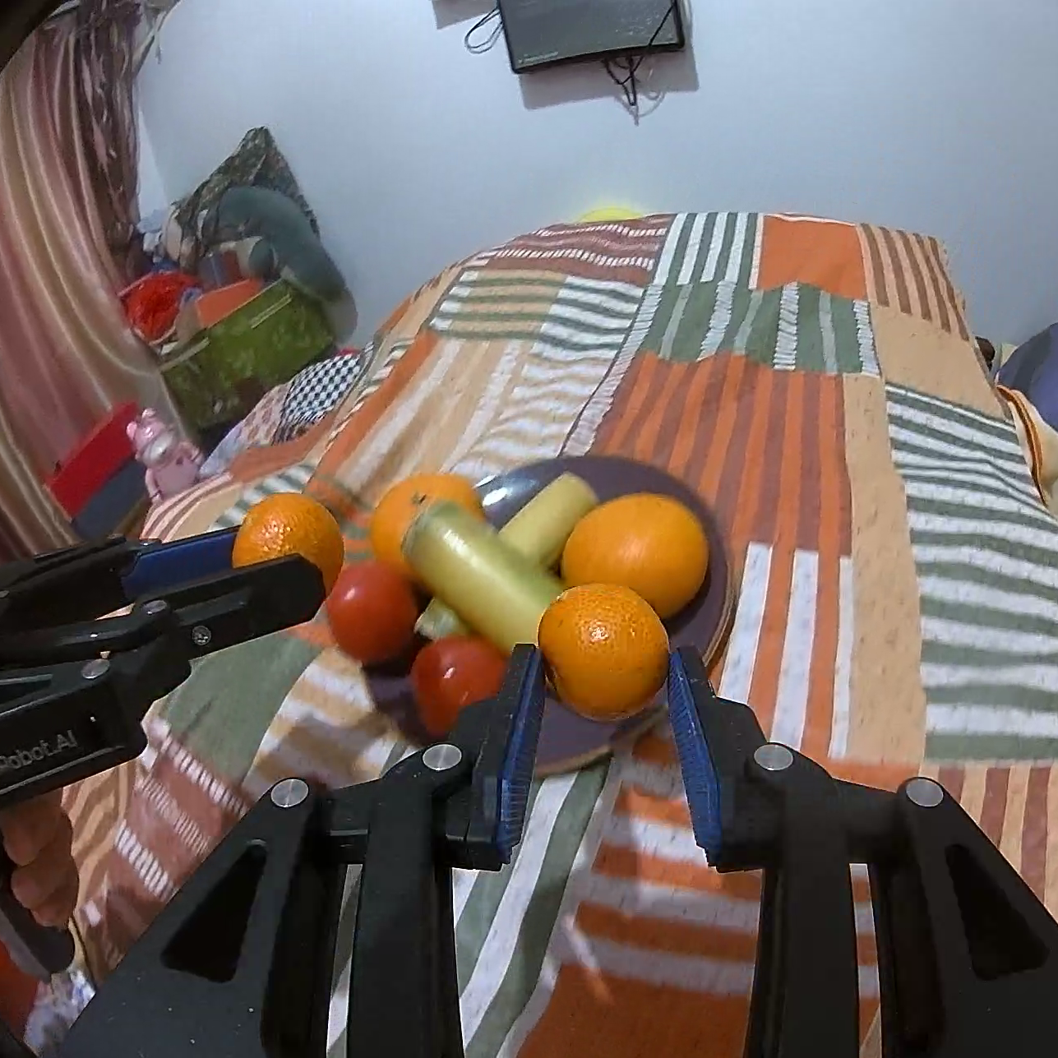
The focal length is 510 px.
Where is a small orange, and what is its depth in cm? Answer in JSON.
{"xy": [604, 645], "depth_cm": 11.0}
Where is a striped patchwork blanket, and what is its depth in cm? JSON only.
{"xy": [928, 616], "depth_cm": 19.9}
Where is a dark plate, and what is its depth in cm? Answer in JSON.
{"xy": [572, 741], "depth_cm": 18.8}
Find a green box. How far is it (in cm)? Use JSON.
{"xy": [215, 374], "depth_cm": 109.2}
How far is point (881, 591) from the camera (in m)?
0.215
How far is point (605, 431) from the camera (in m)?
0.341
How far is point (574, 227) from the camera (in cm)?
51.9
